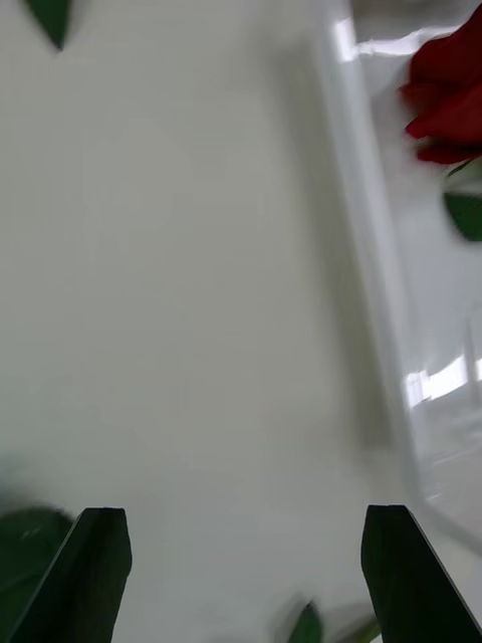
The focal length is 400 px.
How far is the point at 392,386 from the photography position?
0.286 metres

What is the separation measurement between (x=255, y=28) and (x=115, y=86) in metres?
0.088

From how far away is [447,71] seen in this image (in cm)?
20.1

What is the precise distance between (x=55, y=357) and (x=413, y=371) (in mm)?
241

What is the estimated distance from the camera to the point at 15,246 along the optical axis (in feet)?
0.768

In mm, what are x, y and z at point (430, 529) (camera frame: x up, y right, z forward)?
(-171, 160, 322)

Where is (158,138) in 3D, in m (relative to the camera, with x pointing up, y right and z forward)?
(0.109, -0.046, 0.232)

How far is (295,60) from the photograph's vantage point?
23.3 centimetres

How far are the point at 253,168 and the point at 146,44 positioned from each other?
90mm

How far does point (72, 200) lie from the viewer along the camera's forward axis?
233mm

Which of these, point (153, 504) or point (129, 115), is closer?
point (129, 115)

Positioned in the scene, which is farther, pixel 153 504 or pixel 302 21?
pixel 153 504

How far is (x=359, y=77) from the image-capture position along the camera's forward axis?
21.5 cm

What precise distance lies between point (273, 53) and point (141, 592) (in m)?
0.382

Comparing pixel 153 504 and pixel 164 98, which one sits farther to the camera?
pixel 153 504

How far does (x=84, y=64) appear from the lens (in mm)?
219

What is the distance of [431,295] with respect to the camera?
0.875 feet

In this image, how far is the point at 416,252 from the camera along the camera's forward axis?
25.8 cm

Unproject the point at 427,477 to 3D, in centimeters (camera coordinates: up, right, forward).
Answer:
(-12.3, 15.2, 31.0)

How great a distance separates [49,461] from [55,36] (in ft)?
0.845

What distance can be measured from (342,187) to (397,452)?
0.658ft
